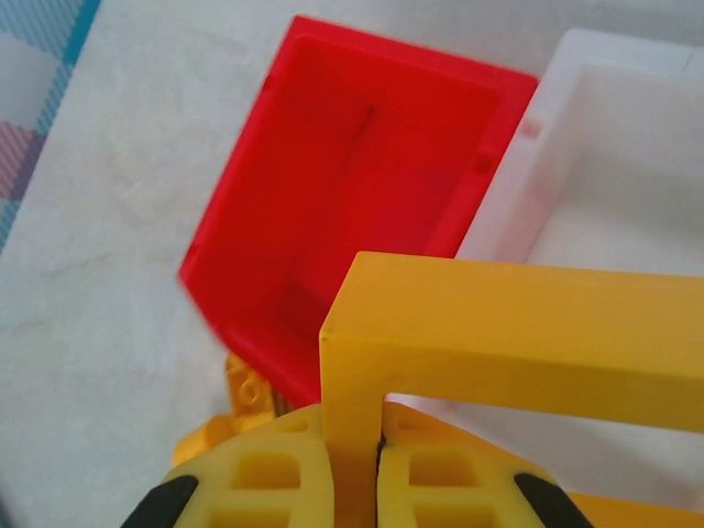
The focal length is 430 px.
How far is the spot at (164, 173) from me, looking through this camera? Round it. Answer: 35 cm
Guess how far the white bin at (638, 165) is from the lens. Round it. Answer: 19 cm
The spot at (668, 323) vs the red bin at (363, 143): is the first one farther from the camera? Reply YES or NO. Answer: NO
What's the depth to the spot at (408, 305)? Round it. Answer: 7 cm
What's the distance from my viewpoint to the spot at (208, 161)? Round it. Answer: 33 cm
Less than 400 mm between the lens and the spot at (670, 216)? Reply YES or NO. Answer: YES
